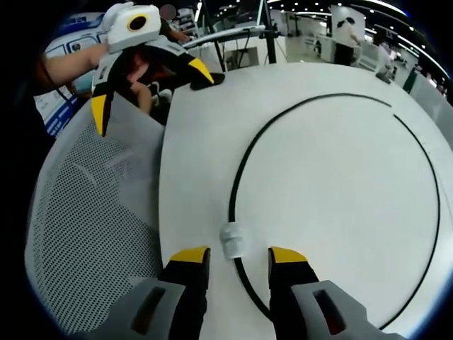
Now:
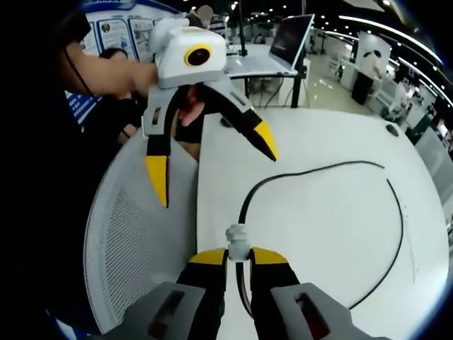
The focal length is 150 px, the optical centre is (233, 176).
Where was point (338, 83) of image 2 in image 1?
[318, 58]
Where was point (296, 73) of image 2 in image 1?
[264, 27]
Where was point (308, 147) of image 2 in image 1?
[292, 88]
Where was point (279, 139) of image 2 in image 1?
[256, 86]
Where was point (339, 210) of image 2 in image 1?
[353, 142]
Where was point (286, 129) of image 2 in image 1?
[263, 78]
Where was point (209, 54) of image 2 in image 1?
moved
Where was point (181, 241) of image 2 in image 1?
[143, 218]
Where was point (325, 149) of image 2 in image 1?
[314, 88]
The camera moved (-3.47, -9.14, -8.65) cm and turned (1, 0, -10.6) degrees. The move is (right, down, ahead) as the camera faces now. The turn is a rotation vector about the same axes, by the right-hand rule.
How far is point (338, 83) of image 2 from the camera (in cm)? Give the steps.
Match in image 1: (318, 58)
Lens distortion: too large to triangulate
Depth ≈ 272.3 cm
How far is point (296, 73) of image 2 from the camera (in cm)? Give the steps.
Match in image 1: (264, 27)
Lens distortion: too large to triangulate
Depth ≈ 38.3 cm
